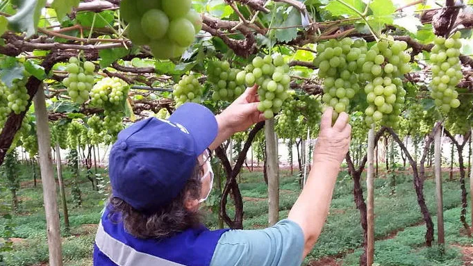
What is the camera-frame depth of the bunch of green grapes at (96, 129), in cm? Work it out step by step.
Edge pixels: (93, 114), (97, 144)
Actual span across the view ≈ 37.0 cm
Span in pixels = √((97 − 93)² + (144 − 114)²) = 30 px
Focal length ≈ 400 px
Depth = focal length × actual span / span in pixels = 400 × 37.0 / 30 = 493.3 cm
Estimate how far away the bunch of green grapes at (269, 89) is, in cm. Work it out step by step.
Edge pixels: (245, 66), (280, 110)
Actual span across the view ≈ 22.3 cm
Span in pixels = √((280 − 245)² + (110 − 66)²) = 56 px
Depth = focal length × actual span / span in pixels = 400 × 22.3 / 56 = 159.3 cm
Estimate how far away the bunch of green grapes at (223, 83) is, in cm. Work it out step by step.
Edge pixels: (225, 60), (225, 101)
Actual span across the view ≈ 22.7 cm
Span in pixels = 101 − 60 = 41 px
Depth = focal length × actual span / span in pixels = 400 × 22.7 / 41 = 221.5 cm
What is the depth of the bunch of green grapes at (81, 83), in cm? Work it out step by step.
Edge pixels: (77, 57), (77, 103)
Actual span across the view ≈ 29.4 cm
Span in pixels = 103 − 57 = 46 px
Depth = focal length × actual span / span in pixels = 400 × 29.4 / 46 = 255.7 cm
